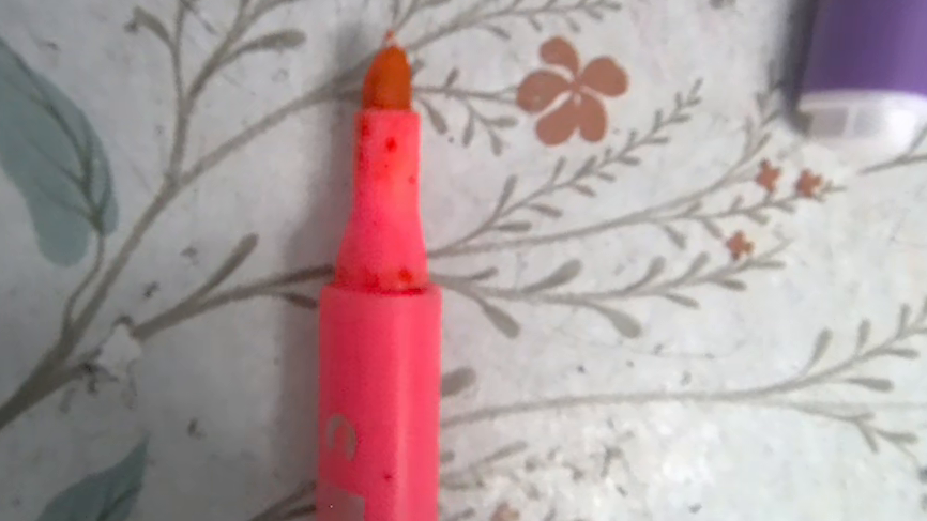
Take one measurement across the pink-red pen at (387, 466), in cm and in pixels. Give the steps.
Physical size ~ 1.4 cm
Edge pixels: (317, 465), (439, 468)
Size in the image = sqrt((439 - 317)**2 + (468 - 465)**2) = 122 px
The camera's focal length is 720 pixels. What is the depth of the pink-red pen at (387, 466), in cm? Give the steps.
Distance from the camera = focal length * physical size / size in the image = 720 * 1.4 / 122 = 8.3 cm
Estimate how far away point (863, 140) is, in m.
0.10
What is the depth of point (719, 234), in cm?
10.1
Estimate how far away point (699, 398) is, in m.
0.10
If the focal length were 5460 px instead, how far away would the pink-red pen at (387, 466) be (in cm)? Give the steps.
Distance from the camera = focal length * physical size / size in the image = 5460 * 1.4 / 122 = 62.7 cm
